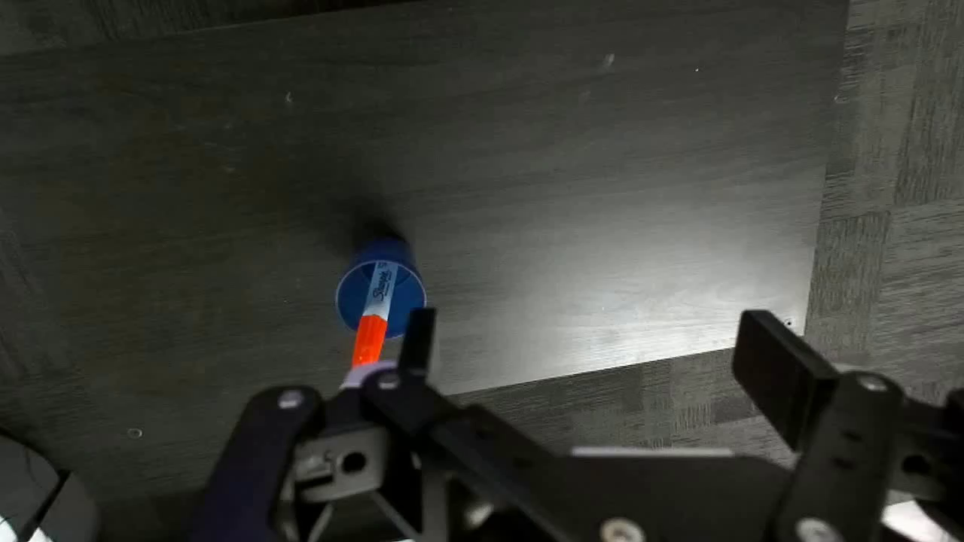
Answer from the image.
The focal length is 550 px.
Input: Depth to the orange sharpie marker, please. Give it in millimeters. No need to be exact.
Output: Approximately 458 mm
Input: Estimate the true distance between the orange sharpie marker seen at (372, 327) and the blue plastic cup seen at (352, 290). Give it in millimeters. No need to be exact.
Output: Approximately 58 mm
